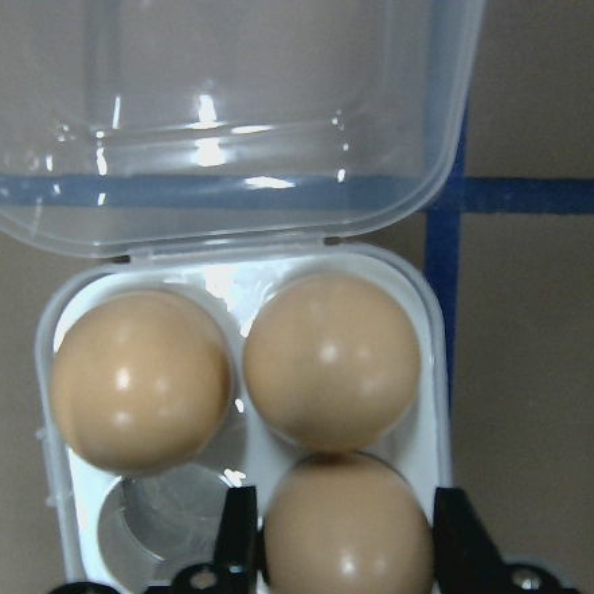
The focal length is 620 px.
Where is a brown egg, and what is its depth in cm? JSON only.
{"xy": [344, 524], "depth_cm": 13.9}
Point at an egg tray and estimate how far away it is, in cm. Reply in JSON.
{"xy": [124, 544], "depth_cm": 18.0}
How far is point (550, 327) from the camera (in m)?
0.19
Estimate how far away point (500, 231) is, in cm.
18.3
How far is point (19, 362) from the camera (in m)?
0.20
